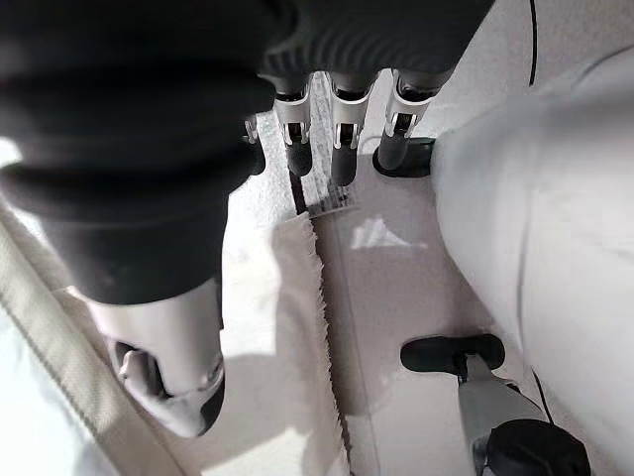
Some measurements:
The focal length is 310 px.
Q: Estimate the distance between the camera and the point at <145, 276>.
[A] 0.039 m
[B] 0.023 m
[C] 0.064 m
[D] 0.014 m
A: C
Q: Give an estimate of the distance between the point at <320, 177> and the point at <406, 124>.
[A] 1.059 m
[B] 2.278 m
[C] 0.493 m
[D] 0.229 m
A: C
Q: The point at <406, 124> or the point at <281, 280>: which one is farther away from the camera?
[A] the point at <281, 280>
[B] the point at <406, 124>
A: A
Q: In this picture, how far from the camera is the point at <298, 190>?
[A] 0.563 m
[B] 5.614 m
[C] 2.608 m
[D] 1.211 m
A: A
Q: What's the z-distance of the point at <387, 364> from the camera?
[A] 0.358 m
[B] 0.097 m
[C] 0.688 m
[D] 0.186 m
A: C
